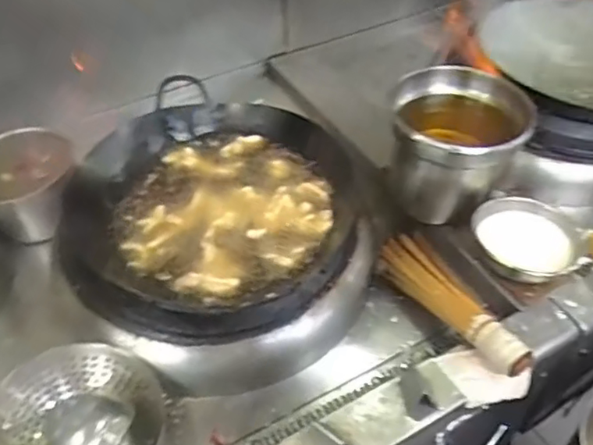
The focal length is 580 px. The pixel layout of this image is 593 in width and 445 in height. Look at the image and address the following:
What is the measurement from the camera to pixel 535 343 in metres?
0.896

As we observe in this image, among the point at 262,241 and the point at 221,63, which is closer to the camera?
the point at 262,241

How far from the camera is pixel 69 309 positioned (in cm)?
111.9

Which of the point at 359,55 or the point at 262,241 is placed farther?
the point at 359,55

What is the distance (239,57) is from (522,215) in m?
0.796

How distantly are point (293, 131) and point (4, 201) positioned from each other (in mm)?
531

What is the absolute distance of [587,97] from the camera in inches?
41.71

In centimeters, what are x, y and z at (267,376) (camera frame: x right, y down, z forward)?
(-4.6, 24.3, 91.4)

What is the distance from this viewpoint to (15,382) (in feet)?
2.646

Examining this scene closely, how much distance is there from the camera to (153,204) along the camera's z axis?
937 mm

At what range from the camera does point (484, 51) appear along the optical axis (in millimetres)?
1258

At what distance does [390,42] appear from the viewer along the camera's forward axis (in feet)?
4.649

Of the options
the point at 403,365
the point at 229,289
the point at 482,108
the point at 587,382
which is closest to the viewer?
the point at 229,289

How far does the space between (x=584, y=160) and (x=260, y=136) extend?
620 mm

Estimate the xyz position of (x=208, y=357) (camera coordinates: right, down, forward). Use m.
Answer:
(-0.127, 0.195, 0.843)

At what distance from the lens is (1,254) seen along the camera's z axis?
1.042m

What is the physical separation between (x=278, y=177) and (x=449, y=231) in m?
0.327

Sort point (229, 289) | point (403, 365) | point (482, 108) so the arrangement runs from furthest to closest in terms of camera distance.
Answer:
point (482, 108), point (403, 365), point (229, 289)

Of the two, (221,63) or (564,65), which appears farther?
(221,63)

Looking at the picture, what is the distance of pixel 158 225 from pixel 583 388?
97.0 cm

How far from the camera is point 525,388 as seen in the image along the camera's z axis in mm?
840

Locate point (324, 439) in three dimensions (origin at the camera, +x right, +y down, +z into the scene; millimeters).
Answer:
(36, 283, 757)

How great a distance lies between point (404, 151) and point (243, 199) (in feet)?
0.910
